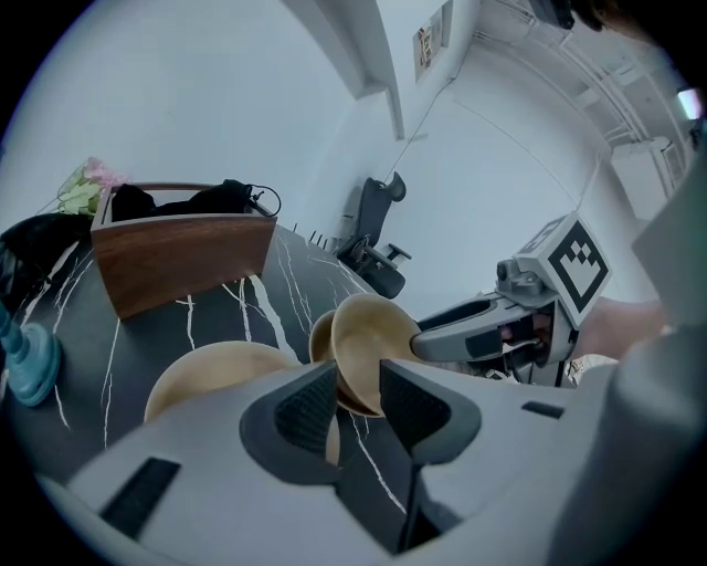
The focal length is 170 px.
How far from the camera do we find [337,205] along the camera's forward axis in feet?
3.46

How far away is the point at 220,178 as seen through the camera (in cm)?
37.6

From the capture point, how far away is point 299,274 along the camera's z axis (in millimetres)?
293

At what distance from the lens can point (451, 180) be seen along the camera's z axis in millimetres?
1151

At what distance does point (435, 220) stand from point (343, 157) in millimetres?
917

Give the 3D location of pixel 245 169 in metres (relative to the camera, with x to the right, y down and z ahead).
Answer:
(-0.363, -0.366, 0.433)

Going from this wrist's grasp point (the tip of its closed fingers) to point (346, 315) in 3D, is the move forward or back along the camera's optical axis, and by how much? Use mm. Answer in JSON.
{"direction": "forward", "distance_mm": 33}

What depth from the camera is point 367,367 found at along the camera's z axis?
145 millimetres

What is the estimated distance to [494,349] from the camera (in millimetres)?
101

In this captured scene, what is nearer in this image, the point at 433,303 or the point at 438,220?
the point at 438,220

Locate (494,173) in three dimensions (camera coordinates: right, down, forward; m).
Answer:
(1.163, -0.900, 1.010)

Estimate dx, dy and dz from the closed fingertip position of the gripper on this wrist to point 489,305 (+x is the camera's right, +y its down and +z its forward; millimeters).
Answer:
(123, -28, 27)

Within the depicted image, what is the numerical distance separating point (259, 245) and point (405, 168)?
145.7 centimetres

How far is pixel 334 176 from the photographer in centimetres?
85.7

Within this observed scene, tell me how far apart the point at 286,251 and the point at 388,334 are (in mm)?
273

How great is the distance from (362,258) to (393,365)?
108.0 cm

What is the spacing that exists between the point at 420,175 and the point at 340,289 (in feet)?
4.53

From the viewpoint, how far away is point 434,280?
1.47 m

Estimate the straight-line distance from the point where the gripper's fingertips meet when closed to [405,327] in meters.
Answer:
0.06

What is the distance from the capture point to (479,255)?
1.27 metres

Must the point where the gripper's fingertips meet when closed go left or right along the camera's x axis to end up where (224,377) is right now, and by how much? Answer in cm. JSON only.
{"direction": "left", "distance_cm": 10.5}

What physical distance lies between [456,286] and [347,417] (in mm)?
1605

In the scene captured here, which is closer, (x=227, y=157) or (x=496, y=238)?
(x=227, y=157)

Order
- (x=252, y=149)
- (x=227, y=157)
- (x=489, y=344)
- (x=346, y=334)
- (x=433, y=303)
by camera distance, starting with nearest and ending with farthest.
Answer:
1. (x=489, y=344)
2. (x=346, y=334)
3. (x=227, y=157)
4. (x=252, y=149)
5. (x=433, y=303)

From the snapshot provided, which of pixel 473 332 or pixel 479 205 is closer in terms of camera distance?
pixel 473 332

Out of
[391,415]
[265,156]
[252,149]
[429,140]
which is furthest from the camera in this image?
[429,140]

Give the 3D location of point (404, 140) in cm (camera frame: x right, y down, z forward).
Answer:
(41.2, -116.7, 112.6)
